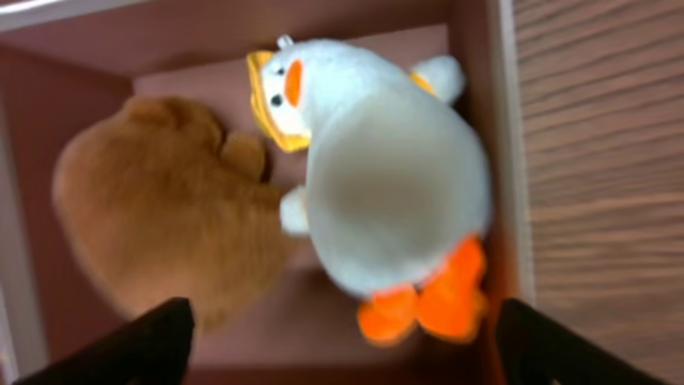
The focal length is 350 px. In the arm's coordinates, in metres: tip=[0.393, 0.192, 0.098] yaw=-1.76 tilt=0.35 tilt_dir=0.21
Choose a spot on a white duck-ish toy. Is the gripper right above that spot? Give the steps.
White duck-ish toy: at (390, 208)
Going straight down, the gripper lands at: (353, 272)
Offset right in the picture ≈ 0.013 m
Offset up in the picture ≈ 0.026 m
Picture right, in the arm's axes = (cos(yaw), sin(yaw)) = (cos(-1.76), sin(-1.76)) = (-0.188, -0.982)
Picture up, in the arm's axes = (-sin(yaw), cos(yaw)) = (0.982, -0.188)
Move = offset right × picture right + offset up × picture up = 0.013 × (-0.188, -0.982) + 0.026 × (0.982, -0.188) = (0.023, -0.018) m
Target = tip + move = (0.393, 0.192) + (0.023, -0.018) = (0.416, 0.174) m
Length of the move = √(0.023² + (-0.018)²) = 0.029 m
Lined up (within 0.02 m)? 0.029 ≥ 0.02, so no
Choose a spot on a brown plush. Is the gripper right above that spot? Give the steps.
Brown plush: at (167, 208)
Going straight down, the gripper lands at: (353, 272)
Offset right in the picture ≈ -0.069 m
Offset up in the picture ≈ 0.024 m
Picture right, in the arm's axes = (cos(yaw), sin(yaw)) = (cos(-1.76), sin(-1.76)) = (-0.188, -0.982)
Picture up, in the arm's axes = (-sin(yaw), cos(yaw)) = (0.982, -0.188)
Move = offset right × picture right + offset up × picture up = -0.069 × (-0.188, -0.982) + 0.024 × (0.982, -0.188) = (0.037, 0.063) m
Target = tip + move = (0.393, 0.192) + (0.037, 0.063) = (0.430, 0.255) m
Length of the move = √(0.037² + 0.063²) = 0.073 m
Lined up (within 0.02 m)? 0.073 ≥ 0.02, so no
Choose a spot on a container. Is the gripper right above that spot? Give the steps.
Container: at (96, 51)
Going straight down, the gripper lands at: (353, 272)
Offset right in the picture ≈ -0.118 m
Offset up in the picture ≈ 0.089 m
Picture right, in the arm's axes = (cos(yaw), sin(yaw)) = (cos(-1.76), sin(-1.76)) = (-0.188, -0.982)
Picture up, in the arm's axes = (-sin(yaw), cos(yaw)) = (0.982, -0.188)
Move = offset right × picture right + offset up × picture up = -0.118 × (-0.188, -0.982) + 0.089 × (0.982, -0.188) = (0.110, 0.099) m
Target = tip + move = (0.393, 0.192) + (0.110, 0.099) = (0.503, 0.291) m
Length of the move = √(0.110² + 0.099²) = 0.148 m
Lined up (within 0.02 m)? 0.148 ≥ 0.02, so no
